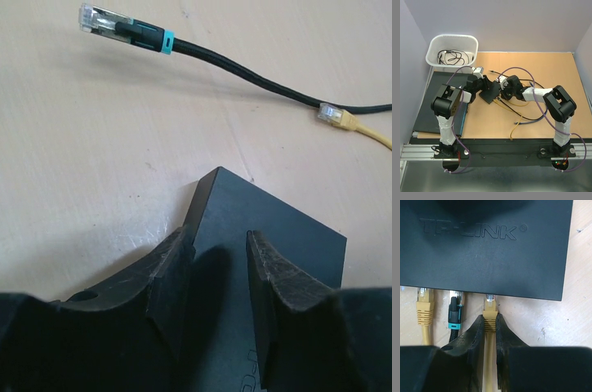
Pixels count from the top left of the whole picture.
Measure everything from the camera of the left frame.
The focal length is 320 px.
Input: From the wrist camera view, how far is the loose yellow plug at pixel 334,117 from the fingertips in centimeters? No need to be exact.
Output: Approximately 15 centimeters
Input: what's the side-to-side gap from the fingers to the loose black plug at pixel 108,23
Give it in centimeters. No need to be exact.
Output: 5 centimeters left
Input: find the forward offset of the loose black plug at pixel 108,23 from the fingertips along the tool axis
Give it in centimeters. No need to be exact.
Output: Approximately 7 centimeters
